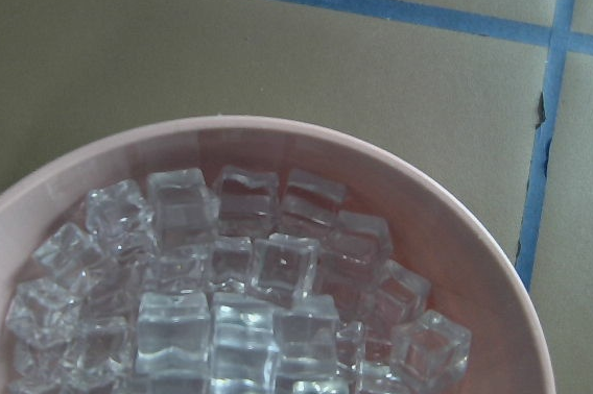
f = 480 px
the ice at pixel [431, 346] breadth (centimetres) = 3.4
